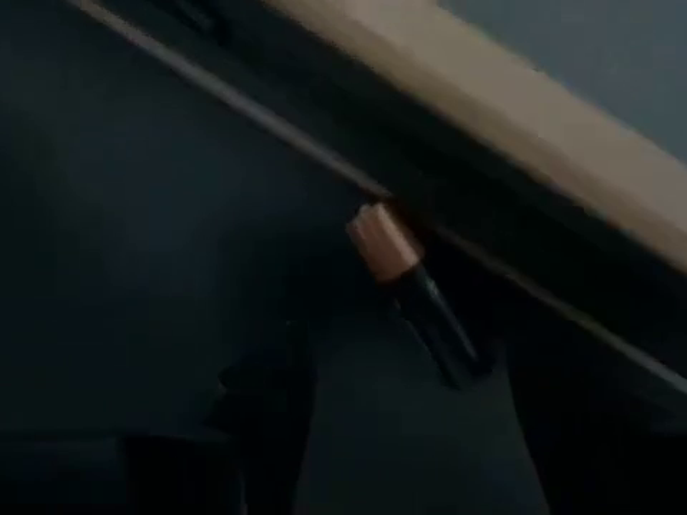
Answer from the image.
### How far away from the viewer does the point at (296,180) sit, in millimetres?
Approx. 120 millimetres.

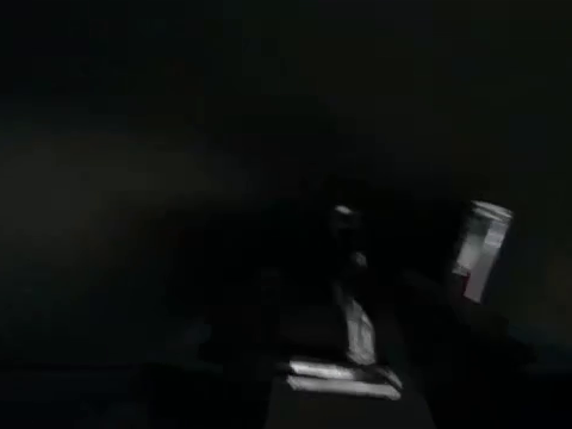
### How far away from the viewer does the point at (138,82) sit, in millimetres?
Approx. 113 millimetres.

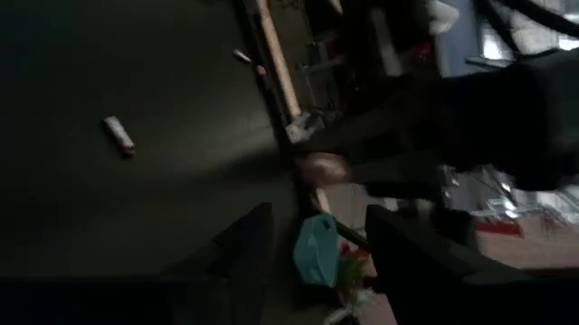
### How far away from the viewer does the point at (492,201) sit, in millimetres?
Approx. 4128 millimetres.

